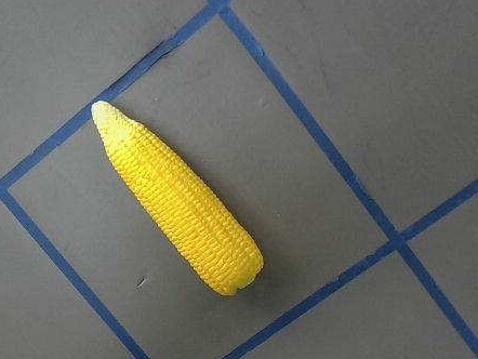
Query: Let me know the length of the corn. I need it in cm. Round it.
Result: Around 18 cm long.
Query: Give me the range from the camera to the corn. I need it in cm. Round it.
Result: Close to 38 cm.
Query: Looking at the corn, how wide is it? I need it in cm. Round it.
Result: About 5 cm, judging by the image.
